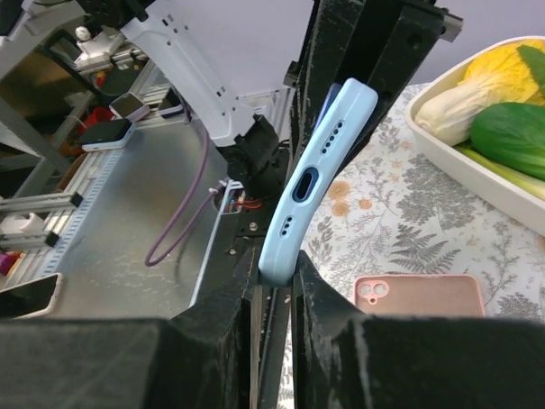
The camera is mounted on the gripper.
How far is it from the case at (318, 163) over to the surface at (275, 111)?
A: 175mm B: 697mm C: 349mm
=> B
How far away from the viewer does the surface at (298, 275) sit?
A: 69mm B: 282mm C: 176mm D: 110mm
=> D
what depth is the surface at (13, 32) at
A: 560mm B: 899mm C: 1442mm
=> A
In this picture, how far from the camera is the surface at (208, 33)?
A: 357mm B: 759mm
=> B
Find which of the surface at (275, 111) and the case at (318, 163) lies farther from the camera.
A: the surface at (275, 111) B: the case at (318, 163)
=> A
